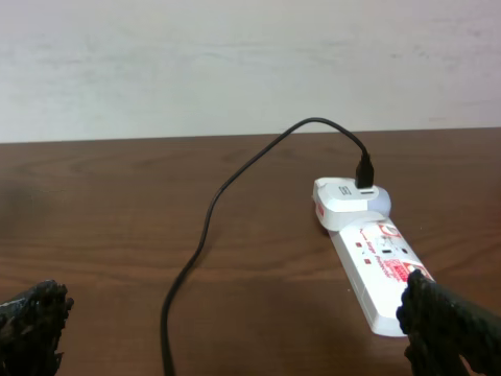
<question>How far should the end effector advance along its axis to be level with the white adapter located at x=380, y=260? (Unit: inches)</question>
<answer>7.0 in</answer>
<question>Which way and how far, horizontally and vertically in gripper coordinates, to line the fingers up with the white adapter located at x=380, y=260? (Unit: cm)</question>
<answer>right: 13.7 cm, then down: 11.5 cm</answer>
